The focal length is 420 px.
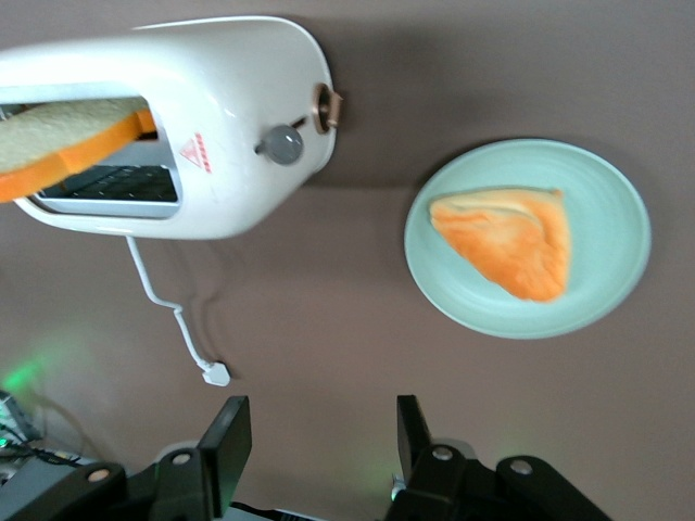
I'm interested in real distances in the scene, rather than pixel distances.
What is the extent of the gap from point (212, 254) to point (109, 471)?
426 mm

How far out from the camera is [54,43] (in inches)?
9.91

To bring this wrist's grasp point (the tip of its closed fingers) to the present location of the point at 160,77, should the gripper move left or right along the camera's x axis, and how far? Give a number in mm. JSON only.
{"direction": "left", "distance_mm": 95}

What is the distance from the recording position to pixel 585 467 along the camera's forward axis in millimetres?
513

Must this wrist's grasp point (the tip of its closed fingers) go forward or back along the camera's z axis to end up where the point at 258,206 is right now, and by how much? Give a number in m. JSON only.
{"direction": "forward", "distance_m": 0.117}

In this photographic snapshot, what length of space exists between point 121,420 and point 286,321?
52.1 centimetres

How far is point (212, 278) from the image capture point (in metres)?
0.530

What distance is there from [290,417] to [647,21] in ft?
2.012

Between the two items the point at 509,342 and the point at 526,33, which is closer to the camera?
the point at 526,33

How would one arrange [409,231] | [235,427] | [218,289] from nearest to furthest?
[235,427], [409,231], [218,289]

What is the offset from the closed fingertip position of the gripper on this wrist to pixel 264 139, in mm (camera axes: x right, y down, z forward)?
(-43, -126, 95)

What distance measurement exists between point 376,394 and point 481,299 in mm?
219

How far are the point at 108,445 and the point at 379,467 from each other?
629mm

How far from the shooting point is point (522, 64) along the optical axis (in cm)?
31.2

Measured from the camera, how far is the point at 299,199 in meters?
0.431

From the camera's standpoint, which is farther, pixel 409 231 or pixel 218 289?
pixel 218 289

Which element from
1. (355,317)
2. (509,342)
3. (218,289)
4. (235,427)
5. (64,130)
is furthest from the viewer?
(218,289)

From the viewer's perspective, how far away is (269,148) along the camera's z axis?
0.246 m

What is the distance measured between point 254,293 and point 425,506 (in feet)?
1.521

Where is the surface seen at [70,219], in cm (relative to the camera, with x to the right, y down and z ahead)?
(-21.0, -3.1, 30.8)

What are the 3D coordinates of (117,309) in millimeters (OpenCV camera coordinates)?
(-351, 73, 622)

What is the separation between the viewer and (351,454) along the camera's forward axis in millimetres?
644

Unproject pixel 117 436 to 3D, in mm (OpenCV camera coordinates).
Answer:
(-485, 363, 857)

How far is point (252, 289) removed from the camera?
518 mm

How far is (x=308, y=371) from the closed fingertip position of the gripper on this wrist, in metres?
0.430

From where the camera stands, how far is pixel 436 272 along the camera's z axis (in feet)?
1.366
